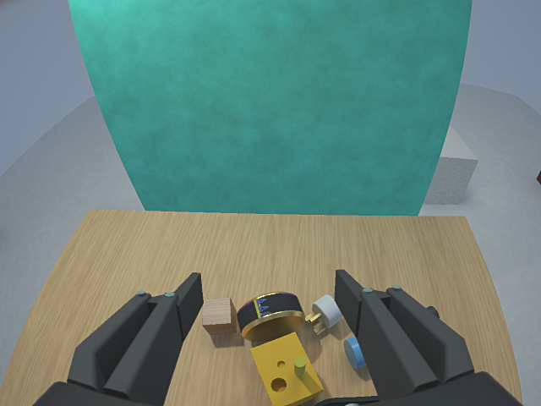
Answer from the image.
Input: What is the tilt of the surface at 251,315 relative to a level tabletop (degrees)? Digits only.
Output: 32
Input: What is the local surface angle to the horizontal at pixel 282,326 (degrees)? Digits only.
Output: 90
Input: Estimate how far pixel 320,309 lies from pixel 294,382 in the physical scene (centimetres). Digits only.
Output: 12
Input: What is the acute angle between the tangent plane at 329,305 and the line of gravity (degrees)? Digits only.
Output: 89
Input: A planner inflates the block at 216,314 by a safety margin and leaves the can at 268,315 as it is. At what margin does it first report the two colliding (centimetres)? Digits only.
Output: 1
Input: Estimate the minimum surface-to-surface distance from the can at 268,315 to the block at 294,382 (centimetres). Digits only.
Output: 2
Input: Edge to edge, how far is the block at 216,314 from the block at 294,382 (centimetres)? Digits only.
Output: 6
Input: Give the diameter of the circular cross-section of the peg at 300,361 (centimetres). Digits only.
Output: 1
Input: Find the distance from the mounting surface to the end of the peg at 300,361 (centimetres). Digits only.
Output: 5
